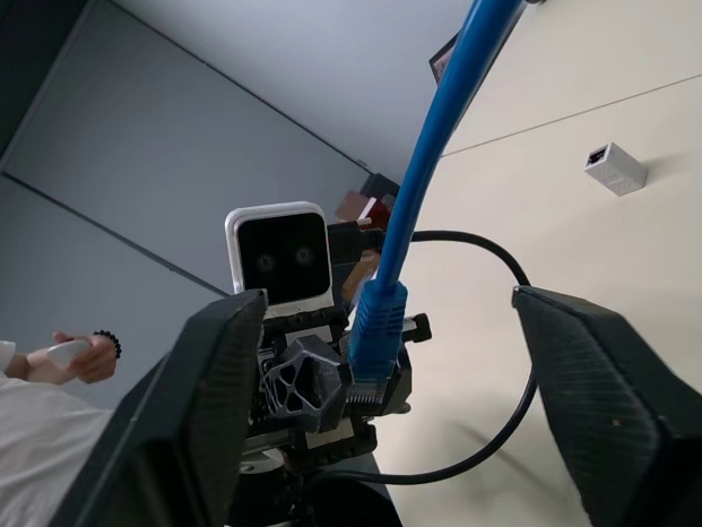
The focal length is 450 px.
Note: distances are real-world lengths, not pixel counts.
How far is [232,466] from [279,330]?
0.118 metres

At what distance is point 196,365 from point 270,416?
10.4cm

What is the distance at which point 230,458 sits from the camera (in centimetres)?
7.6

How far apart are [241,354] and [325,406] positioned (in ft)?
0.177

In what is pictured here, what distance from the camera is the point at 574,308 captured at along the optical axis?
0.266 ft

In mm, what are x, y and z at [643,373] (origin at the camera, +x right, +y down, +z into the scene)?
(43, 16, 65)

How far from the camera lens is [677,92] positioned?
0.316 metres

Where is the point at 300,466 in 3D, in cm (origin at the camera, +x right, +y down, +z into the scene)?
(-2.0, 8.2, 17.8)

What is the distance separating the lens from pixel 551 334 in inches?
3.41

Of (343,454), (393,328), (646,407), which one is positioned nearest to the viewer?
(646,407)

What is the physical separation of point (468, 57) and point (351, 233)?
16.8 cm

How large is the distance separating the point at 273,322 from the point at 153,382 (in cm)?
13.2

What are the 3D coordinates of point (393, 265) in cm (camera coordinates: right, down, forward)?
(0.9, 0.0, 9.4)

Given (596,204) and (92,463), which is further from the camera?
(596,204)

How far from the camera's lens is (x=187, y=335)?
0.249 feet

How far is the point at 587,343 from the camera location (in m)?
0.073

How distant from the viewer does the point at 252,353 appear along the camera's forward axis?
9.1 centimetres

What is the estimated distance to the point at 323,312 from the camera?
208mm

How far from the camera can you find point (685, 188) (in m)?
0.272

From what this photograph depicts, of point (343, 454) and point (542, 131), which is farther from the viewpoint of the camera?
point (542, 131)

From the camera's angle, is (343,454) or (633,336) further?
(343,454)

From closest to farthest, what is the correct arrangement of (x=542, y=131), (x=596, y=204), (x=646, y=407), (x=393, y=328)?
(x=646, y=407), (x=393, y=328), (x=596, y=204), (x=542, y=131)

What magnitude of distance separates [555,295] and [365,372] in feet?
0.169
